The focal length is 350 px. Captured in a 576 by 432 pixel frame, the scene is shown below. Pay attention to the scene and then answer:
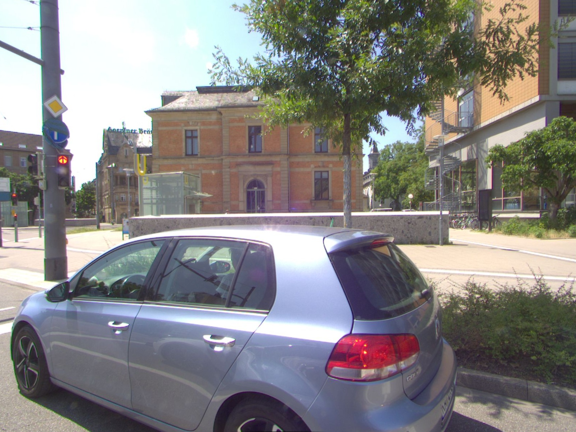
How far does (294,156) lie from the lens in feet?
109

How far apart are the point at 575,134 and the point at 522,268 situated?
15.1 metres

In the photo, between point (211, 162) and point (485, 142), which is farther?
point (211, 162)

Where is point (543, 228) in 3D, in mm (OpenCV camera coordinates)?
(13469, 615, 19014)

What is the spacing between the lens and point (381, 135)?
219 inches

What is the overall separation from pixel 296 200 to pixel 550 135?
19.5 metres

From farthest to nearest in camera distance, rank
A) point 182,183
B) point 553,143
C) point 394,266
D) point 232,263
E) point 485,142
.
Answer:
point 485,142, point 182,183, point 553,143, point 232,263, point 394,266

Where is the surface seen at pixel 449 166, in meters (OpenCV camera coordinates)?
(13.02, -3.89, 29.07)

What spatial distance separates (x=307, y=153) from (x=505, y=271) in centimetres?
2608

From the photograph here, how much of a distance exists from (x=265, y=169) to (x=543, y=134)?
2052 cm

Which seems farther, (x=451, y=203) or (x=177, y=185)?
(x=451, y=203)

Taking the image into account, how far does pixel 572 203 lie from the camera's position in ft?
67.4

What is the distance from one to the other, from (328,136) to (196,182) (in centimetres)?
2283

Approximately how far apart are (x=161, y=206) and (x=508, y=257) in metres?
20.9

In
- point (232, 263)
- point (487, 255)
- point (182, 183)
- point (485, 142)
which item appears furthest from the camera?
point (485, 142)

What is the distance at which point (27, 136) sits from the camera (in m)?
78.6

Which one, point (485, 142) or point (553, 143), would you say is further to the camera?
point (485, 142)

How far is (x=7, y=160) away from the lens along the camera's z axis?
73473 mm

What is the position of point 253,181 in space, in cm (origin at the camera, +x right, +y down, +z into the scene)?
(-386, -357, 3882)

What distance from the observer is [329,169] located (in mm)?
33309

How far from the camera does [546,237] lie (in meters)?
17.2

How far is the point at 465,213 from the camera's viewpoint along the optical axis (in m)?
30.1

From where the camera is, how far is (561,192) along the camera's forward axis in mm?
19721
